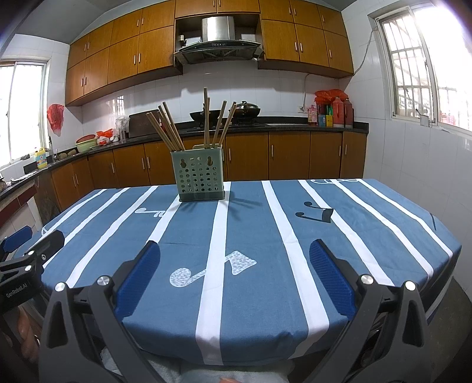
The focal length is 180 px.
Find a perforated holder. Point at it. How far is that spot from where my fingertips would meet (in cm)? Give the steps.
Where the fingertips would meet: at (236, 242), depth ≈ 12.9 cm
Perforated holder: at (199, 166), depth ≈ 46.6 cm
Ahead = object depth - fingertip depth = 46.6 - 12.9 = 33.7 cm
Right of the fingertips ≈ -9.5 cm
Down from the fingertips ≈ -10.3 cm
Distance = sqrt(ahead^2 + right^2 + down^2) = sqrt(33.7^2 + (-9.5)^2 + (-10.3)^2) = 36.5 cm
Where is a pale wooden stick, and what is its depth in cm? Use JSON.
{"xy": [221, 138], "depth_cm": 44.3}
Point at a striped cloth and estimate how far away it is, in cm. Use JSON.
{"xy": [246, 242], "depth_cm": 32.5}
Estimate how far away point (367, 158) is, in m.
1.648
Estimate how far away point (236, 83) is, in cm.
186.3
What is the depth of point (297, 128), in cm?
154.3
